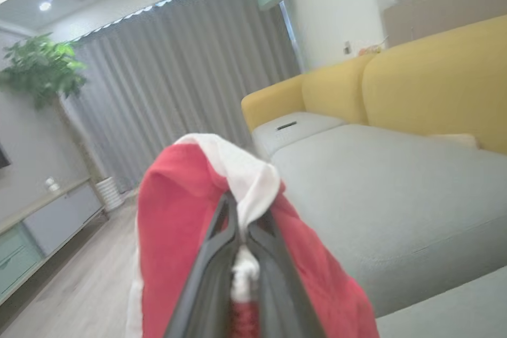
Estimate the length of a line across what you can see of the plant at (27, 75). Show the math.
Physical size ≈ 75.8 cm
Opposite edges: (1, 85), (75, 57)
Size in pixels = √((75 - 1)² + (85 - 57)²) = 79 px
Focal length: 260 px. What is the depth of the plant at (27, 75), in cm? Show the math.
Depth = focal length · physical size / size in pixels = 260 · 75.8 / 79 = 249.5 cm
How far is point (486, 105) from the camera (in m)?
0.748
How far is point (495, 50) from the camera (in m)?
0.680
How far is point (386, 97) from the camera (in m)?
1.277
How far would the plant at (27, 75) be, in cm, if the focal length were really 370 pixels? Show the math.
Depth = focal length · physical size / size in pixels = 370 · 75.8 / 79 = 355.0 cm
